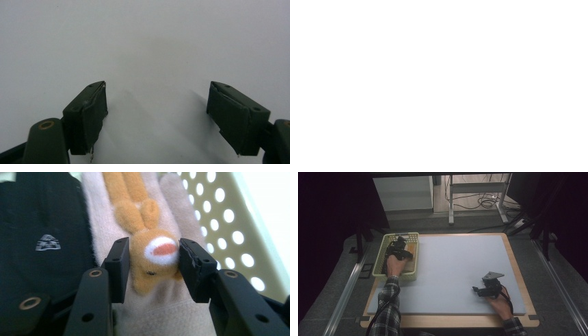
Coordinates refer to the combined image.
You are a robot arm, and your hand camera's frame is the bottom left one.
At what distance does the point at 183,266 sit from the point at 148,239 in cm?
3.2

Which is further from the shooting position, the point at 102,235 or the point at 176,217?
the point at 176,217

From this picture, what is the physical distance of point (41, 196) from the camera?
0.128m

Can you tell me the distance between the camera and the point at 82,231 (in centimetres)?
13.3

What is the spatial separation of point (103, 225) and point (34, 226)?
5.7 centimetres

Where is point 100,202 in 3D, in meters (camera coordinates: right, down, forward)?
(-0.039, -0.045, 0.130)

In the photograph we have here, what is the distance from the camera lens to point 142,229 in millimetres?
124

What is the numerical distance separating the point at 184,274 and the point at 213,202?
5.6 centimetres

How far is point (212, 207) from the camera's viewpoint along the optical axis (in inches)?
4.27

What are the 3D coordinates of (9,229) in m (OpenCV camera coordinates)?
(-0.108, -0.019, 0.117)

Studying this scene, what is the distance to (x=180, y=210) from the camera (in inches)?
5.49

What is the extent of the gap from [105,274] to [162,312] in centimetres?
5.5

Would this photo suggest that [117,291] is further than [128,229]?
No

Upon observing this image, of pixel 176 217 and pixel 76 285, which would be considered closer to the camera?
pixel 76 285

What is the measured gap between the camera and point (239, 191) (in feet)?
0.278

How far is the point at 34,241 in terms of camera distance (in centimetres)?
11.7

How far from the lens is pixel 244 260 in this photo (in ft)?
0.308
